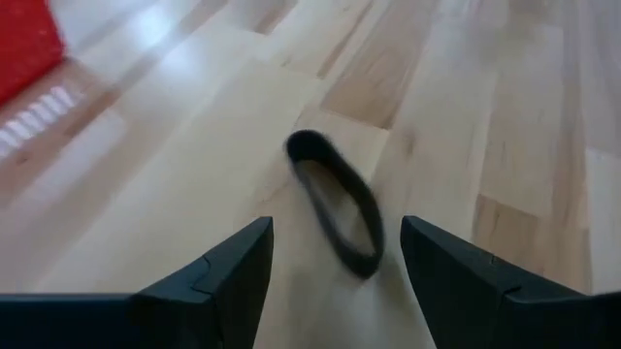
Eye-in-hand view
Tell me the sideways distance I'd have to cover to line up with the red basket seen at (31,45). Measure in centimeters. Answer in JSON. Count right as positive.

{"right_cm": -15.1}

tell me up or down in the wrist image to point at the red basket seen at (31,45)
Answer in JSON.

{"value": "up"}

what is distance of the red basket seen at (31,45) to the camera
Measure in centimeters. Answer in JSON.

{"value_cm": 15.6}

